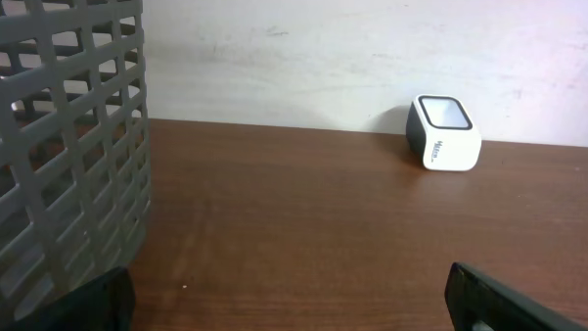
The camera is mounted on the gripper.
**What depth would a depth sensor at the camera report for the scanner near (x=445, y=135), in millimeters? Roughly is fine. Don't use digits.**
Four hundred ninety millimetres

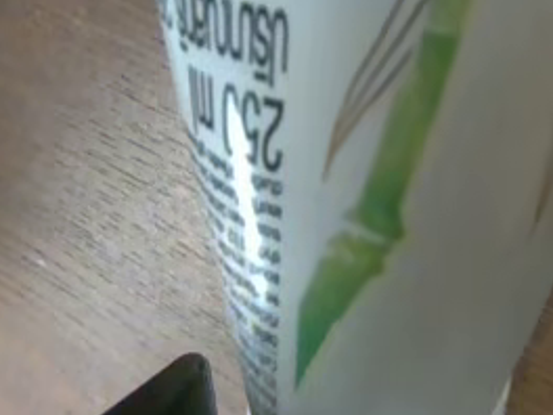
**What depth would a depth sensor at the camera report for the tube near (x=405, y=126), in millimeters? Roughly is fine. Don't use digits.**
Sixty-two millimetres

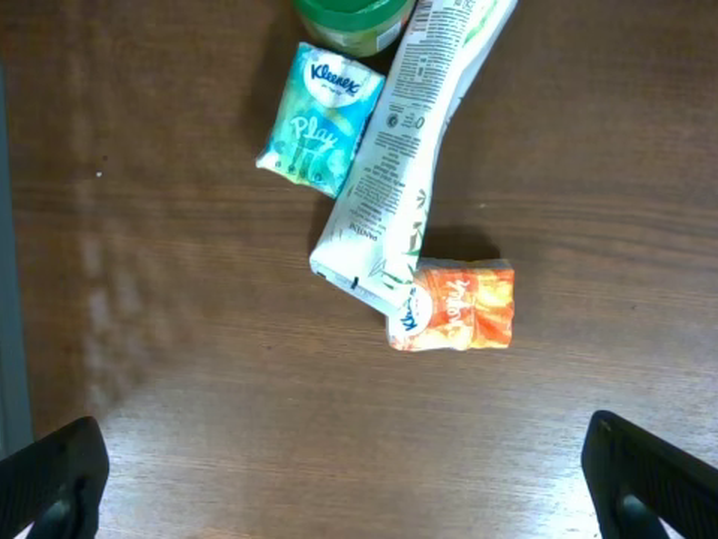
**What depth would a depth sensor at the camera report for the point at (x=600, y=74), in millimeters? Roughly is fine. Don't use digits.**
Two hundred eighty-eight millimetres

